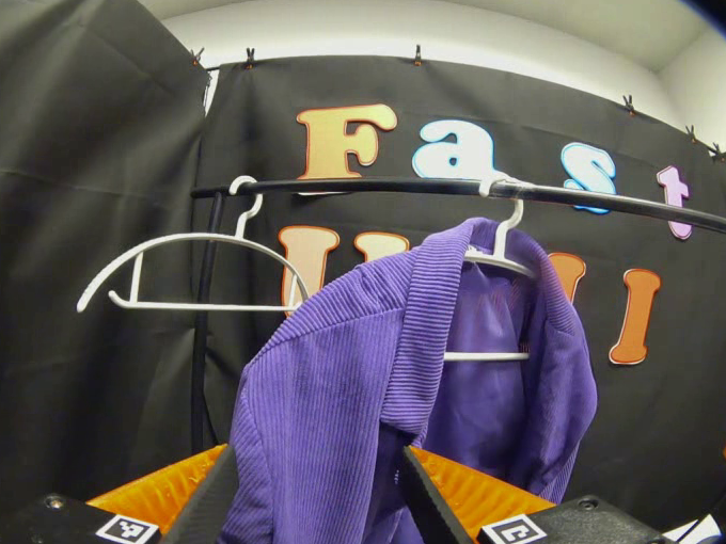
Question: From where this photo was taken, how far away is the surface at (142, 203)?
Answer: 26.7 inches.

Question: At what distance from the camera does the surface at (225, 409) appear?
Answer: 35.6 inches.

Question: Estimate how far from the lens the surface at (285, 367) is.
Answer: 8.2 inches.

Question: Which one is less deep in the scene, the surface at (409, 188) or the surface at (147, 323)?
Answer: The surface at (409, 188).

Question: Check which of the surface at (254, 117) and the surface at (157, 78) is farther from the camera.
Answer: The surface at (254, 117).

